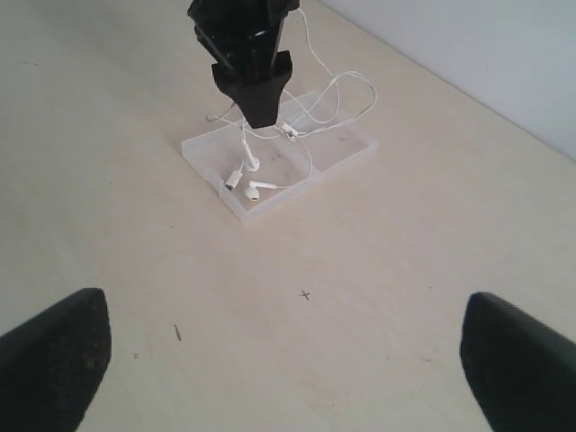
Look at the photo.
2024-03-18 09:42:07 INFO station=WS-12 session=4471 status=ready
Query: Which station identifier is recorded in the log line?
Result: The recorded station identifier is WS-12.
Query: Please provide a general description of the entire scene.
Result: The photograph looks down on a pale, beige surface bearing a few small dark marks. A shallow translucent tray holds a pair of white wired earphones, with part of the cable extending beyond its edge. Dark gripper parts intrude at the top, the lower left and the lower right, and a plain pale area fills the upper right corner.
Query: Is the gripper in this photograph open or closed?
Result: The gripper is open.
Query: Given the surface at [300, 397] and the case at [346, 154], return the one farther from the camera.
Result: the case at [346, 154]
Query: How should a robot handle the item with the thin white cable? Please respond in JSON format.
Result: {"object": "white wired earphones", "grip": "gentle", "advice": ["Lift slowly so that the cable does not snag on the tray", "Avoid pulling sharply on the cable", "Do not squeeze the earbuds firmly"]}
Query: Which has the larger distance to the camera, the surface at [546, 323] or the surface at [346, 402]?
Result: the surface at [546, 323]
